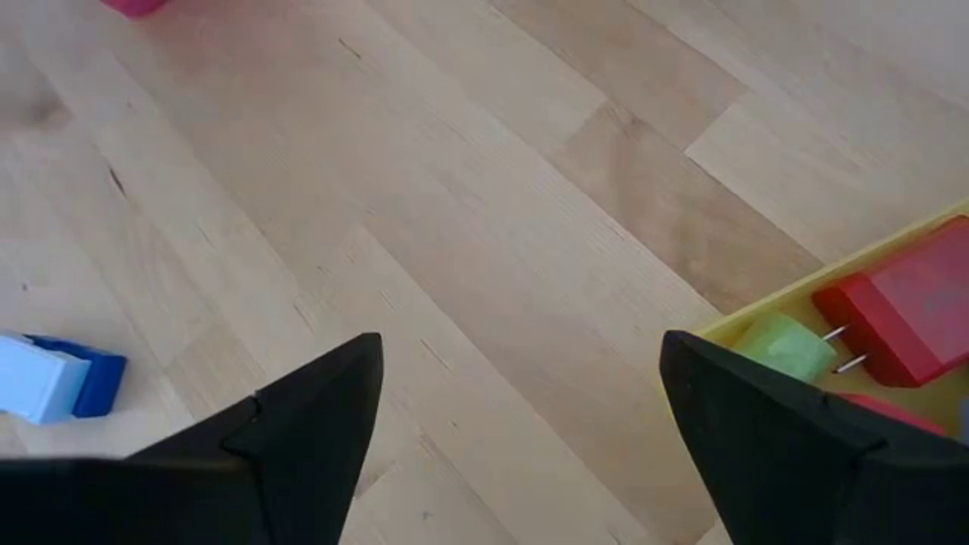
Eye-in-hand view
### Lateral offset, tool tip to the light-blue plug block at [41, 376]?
Left 0.24 m.

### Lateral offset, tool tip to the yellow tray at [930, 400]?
Right 0.17 m.

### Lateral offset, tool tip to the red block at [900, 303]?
Right 0.15 m.

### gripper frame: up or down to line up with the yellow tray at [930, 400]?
Down.

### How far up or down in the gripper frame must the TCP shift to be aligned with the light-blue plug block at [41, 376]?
Down 0.08 m.

